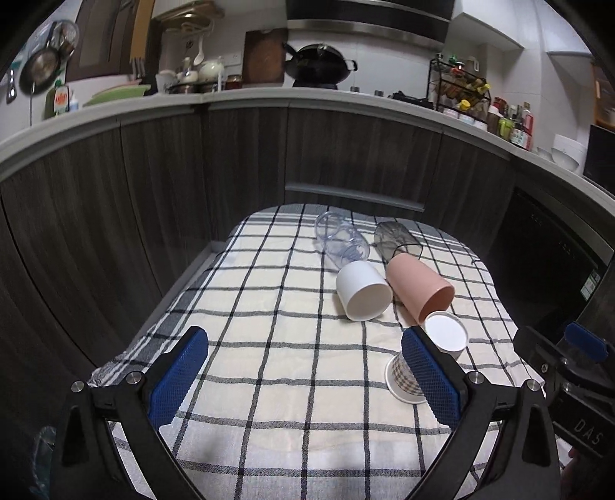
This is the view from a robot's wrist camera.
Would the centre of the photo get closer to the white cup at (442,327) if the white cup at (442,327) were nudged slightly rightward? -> no
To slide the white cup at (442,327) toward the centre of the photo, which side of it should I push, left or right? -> right
